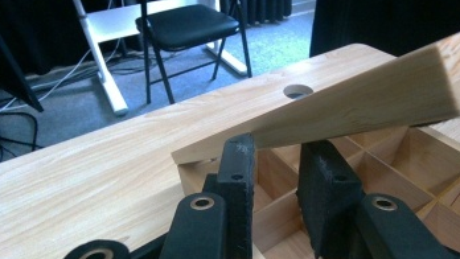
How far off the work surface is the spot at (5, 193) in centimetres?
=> 0.0 centimetres
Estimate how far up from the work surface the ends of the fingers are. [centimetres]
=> 16.9 centimetres
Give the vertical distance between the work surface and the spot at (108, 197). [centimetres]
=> 0.0 centimetres
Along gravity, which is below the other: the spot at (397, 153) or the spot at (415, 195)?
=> the spot at (397, 153)
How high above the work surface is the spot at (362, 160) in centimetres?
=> 6.4 centimetres
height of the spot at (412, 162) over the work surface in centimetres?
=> 3.5 centimetres
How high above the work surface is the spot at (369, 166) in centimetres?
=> 6.2 centimetres
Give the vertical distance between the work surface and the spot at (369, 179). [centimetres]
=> 4.9 centimetres
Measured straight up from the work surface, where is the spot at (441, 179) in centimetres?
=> 3.6 centimetres
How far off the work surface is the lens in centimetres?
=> 24.9 centimetres
